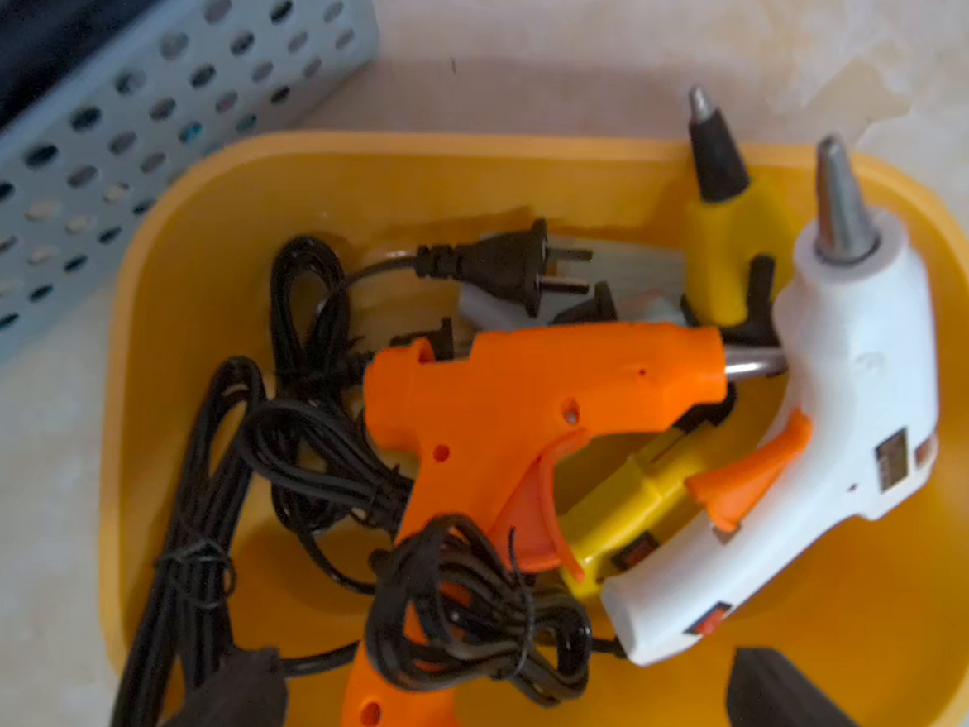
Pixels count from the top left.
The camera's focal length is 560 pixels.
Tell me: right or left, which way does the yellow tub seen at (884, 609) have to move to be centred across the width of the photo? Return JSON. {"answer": "left"}
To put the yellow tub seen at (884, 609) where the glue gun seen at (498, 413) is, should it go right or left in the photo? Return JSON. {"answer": "left"}
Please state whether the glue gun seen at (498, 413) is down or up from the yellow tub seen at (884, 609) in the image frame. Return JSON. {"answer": "up"}
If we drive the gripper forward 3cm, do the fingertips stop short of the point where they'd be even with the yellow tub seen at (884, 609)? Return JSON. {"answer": true}
